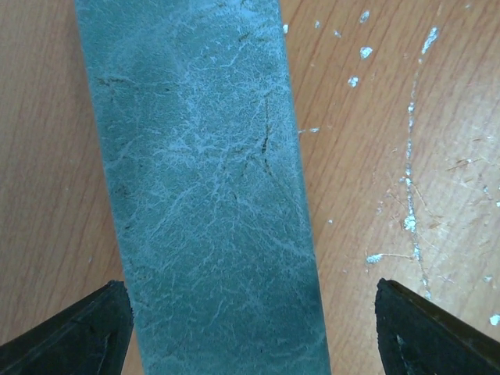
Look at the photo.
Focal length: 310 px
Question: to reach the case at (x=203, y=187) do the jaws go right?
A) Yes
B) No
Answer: B) No

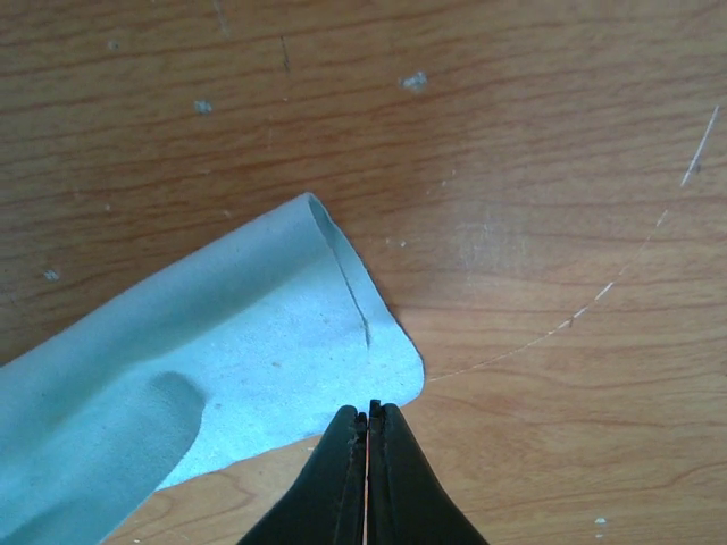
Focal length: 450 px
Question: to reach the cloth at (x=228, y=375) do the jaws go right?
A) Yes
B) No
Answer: B) No

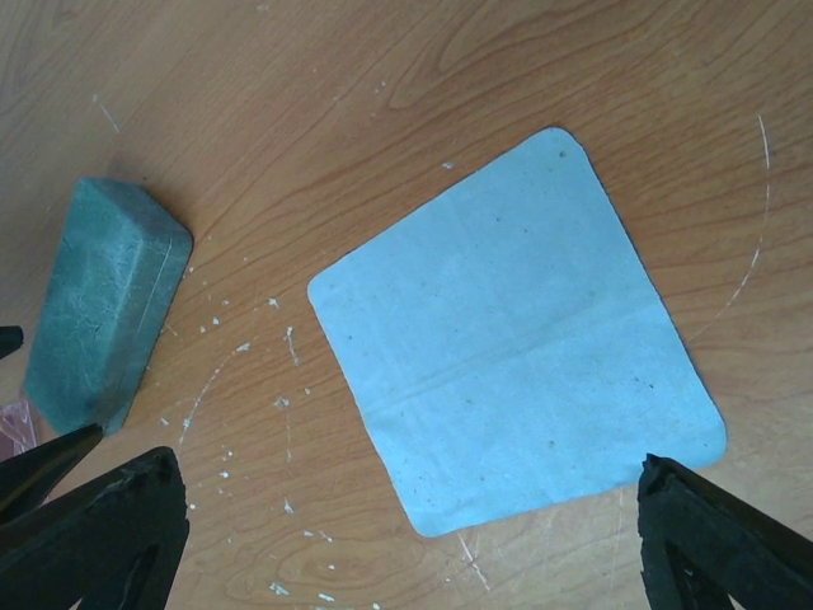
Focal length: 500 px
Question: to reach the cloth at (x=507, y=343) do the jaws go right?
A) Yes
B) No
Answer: A) Yes

